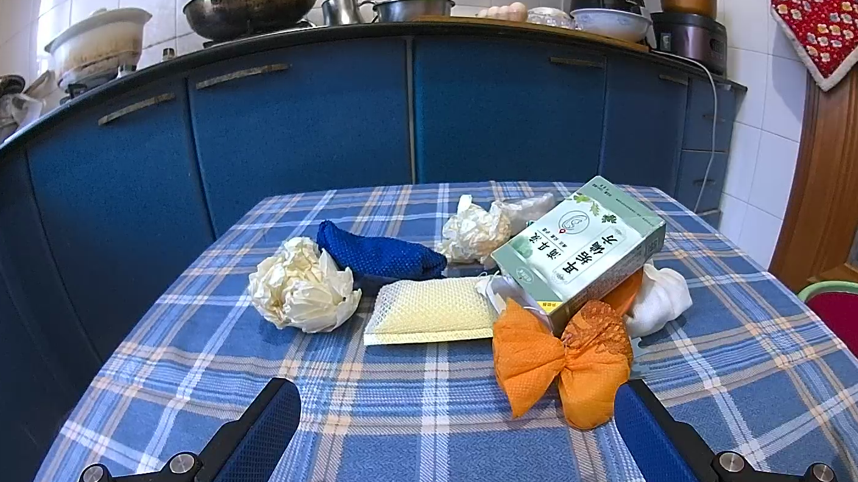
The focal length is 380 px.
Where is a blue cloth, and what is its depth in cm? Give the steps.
Position in the image: (386, 258)
Edges: (316, 242), (441, 274)
Apparent size = √((441 - 316)² + (274 - 242)²) = 129 px
Physical size ≈ 8.4 cm
Depth = focal length · physical size / apparent size = 380 · 8.4 / 129 = 24.7 cm
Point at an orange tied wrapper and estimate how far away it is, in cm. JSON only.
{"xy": [589, 357], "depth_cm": 16.4}
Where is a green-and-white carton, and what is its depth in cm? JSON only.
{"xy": [599, 237], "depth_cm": 19.0}
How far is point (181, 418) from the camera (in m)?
0.154
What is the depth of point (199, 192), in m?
0.503
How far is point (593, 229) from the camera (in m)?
0.194
